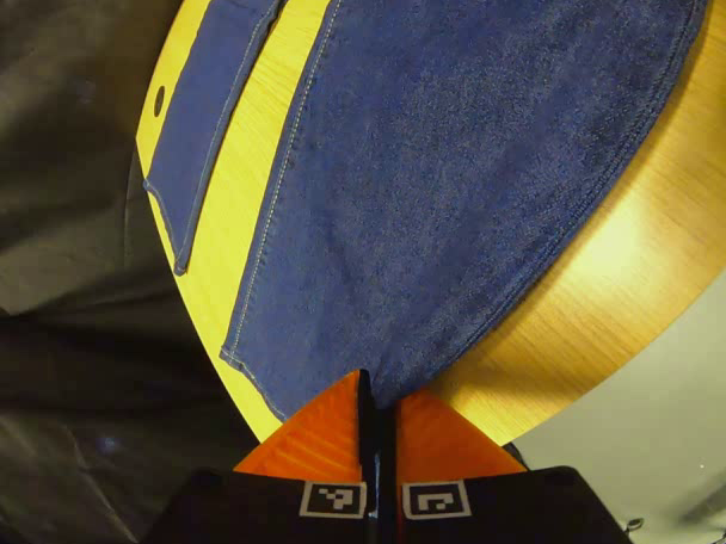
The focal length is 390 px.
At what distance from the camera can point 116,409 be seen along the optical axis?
0.554m

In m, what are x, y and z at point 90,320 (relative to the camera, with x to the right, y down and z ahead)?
(-0.610, 0.145, 0.696)

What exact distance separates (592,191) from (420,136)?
0.259 ft

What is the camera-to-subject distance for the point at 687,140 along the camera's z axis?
83 millimetres

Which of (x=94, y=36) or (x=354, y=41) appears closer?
(x=354, y=41)

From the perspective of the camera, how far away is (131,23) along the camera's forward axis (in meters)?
0.473

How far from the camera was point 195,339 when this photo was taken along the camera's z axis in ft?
2.477

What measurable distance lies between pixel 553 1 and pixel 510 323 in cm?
14.5

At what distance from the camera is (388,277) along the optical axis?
0.177m

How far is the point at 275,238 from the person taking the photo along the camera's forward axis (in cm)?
24.7

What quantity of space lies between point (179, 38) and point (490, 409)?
0.713 metres

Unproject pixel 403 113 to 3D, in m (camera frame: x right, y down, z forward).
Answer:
(0.018, -0.081, 0.159)

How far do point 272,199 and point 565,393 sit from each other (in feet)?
0.689

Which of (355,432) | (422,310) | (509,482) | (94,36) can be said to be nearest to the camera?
(509,482)

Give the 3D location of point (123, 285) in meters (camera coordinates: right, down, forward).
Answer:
(-0.588, 0.057, 0.812)

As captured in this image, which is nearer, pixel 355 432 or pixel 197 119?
pixel 355 432

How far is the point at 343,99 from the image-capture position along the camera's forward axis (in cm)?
18.6

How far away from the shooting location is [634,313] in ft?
0.350

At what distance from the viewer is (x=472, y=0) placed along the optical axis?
0.394 ft

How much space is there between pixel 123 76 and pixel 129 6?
0.166m

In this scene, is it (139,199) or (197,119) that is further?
(139,199)

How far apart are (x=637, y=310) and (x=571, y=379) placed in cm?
3.9

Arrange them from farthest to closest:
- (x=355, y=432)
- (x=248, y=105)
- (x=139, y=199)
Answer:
(x=139, y=199)
(x=248, y=105)
(x=355, y=432)
